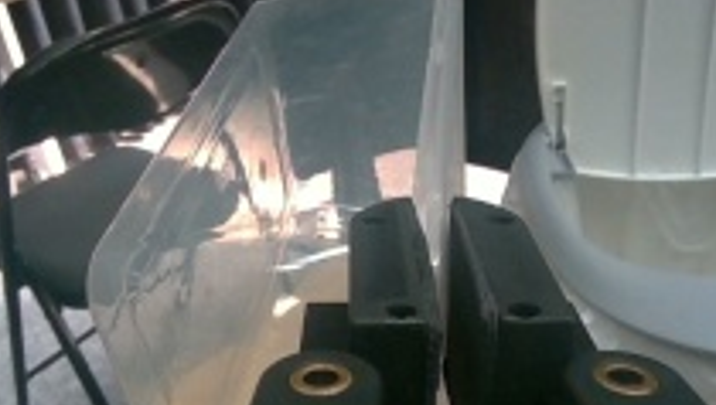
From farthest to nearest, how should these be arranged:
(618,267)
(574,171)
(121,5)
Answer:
1. (121,5)
2. (574,171)
3. (618,267)

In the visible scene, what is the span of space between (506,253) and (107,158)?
4.462ft

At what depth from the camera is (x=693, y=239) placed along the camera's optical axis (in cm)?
41.7

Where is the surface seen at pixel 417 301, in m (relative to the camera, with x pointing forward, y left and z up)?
(0.083, -0.007, -0.011)

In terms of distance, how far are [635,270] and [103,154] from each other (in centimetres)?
124.9

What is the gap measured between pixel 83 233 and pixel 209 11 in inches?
15.33

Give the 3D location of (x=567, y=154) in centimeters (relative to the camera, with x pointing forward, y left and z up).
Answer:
(36.3, -10.2, 2.3)

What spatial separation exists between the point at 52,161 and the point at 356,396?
2084 millimetres

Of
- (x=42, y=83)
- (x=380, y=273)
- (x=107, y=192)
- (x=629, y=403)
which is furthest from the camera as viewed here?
(x=107, y=192)

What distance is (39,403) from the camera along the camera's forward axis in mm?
1463

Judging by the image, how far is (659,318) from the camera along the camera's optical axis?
9.82 inches

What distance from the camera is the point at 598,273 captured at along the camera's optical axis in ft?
0.892

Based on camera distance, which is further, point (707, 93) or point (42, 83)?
point (42, 83)

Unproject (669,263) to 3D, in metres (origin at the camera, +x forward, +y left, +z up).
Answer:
(0.425, -0.180, -0.036)

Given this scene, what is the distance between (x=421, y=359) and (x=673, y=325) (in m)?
0.196

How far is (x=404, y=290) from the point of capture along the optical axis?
0.280 ft

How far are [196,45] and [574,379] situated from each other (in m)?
1.065

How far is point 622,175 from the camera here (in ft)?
1.240

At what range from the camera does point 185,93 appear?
1105 mm

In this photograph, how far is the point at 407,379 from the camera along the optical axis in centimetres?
8.0

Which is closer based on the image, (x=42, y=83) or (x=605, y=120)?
(x=605, y=120)

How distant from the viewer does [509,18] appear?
1520 millimetres
